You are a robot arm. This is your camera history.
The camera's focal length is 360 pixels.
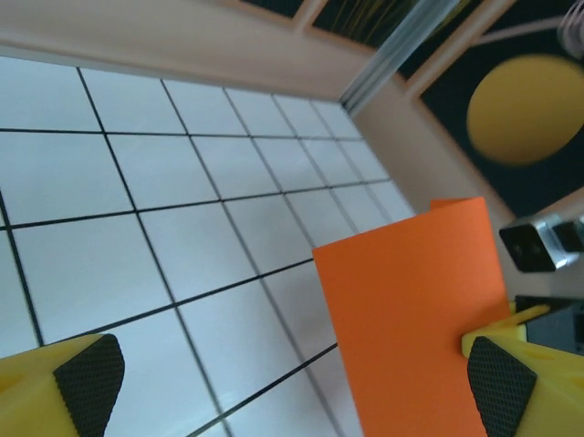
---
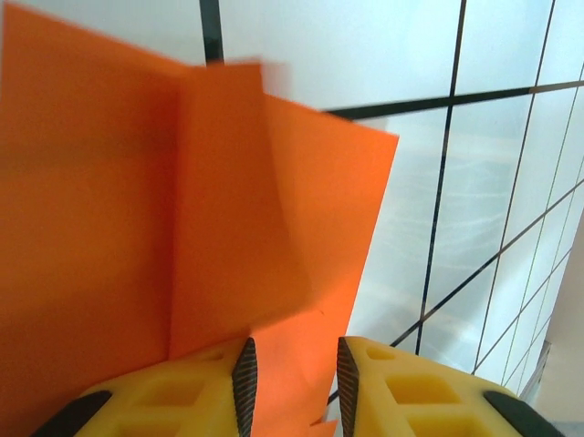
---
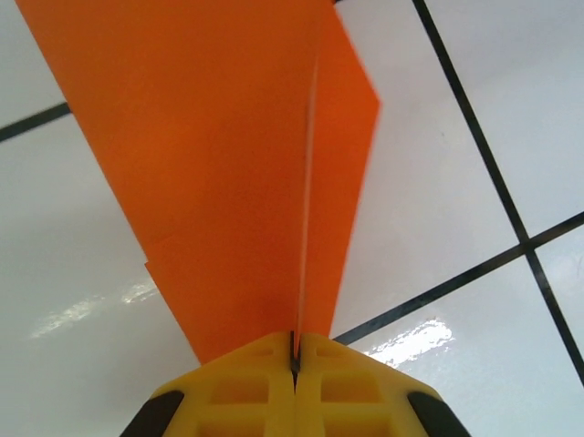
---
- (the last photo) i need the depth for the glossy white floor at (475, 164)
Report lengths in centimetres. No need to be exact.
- Roughly 12 cm.
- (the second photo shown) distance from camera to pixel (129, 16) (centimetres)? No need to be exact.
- Roughly 6 cm.
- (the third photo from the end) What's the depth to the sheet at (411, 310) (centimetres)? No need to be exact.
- Roughly 26 cm.
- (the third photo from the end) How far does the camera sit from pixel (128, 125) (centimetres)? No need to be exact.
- Roughly 40 cm.
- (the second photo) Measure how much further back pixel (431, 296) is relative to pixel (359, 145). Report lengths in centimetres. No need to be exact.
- Roughly 7 cm.
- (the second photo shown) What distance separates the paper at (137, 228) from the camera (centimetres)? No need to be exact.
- Roughly 7 cm.
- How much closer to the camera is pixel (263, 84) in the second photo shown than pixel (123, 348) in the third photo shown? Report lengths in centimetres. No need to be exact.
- 3 cm.
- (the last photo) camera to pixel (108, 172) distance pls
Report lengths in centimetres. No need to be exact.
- Roughly 11 cm.
